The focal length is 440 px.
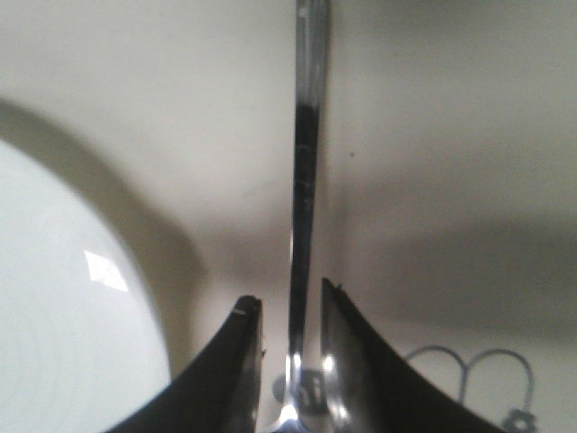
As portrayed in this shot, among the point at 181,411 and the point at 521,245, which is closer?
the point at 181,411

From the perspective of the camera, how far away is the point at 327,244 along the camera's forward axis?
0.15m

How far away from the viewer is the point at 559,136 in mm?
137

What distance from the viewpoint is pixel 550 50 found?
0.13m

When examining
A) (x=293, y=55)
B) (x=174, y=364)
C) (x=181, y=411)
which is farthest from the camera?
(x=174, y=364)

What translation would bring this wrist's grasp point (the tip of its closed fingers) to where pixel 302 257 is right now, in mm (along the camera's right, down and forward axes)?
(3, -14, 33)

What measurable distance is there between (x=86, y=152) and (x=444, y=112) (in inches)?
4.57

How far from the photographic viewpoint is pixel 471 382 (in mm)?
153

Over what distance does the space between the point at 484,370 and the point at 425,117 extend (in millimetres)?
87

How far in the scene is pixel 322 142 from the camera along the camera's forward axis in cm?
14.3

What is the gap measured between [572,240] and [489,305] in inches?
1.28

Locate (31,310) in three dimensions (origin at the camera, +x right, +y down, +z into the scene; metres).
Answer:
(-0.089, 0.037, 0.157)

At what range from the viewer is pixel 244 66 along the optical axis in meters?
0.14

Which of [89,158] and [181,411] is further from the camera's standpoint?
[89,158]

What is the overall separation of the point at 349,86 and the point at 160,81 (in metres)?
0.06

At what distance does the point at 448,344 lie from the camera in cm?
15.1

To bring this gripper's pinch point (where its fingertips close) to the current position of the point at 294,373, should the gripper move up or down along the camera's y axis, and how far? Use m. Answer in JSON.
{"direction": "down", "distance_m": 0.027}

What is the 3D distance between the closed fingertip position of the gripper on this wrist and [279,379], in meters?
0.05

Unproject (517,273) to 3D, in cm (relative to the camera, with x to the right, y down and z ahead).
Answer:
(7.5, 2.2, 14.5)

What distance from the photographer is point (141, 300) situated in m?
0.14

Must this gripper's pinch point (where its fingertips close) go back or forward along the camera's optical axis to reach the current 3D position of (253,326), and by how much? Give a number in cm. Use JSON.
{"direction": "back", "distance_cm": 2.0}

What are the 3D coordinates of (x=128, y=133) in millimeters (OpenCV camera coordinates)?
(-52, -24, 146)

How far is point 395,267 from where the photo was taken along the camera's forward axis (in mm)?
148

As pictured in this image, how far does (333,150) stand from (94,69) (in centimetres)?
8.1

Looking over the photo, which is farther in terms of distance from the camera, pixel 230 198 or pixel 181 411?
pixel 230 198

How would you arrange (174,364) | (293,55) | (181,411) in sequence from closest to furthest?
(181,411), (293,55), (174,364)

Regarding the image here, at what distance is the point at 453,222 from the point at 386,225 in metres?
0.02
